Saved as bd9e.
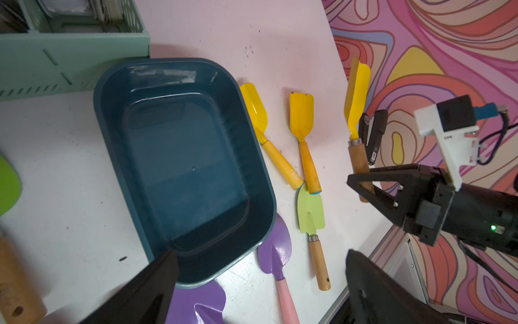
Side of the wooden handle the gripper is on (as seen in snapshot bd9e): left
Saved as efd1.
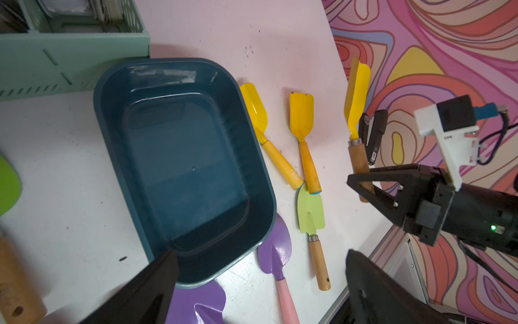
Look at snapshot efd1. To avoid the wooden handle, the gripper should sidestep left.
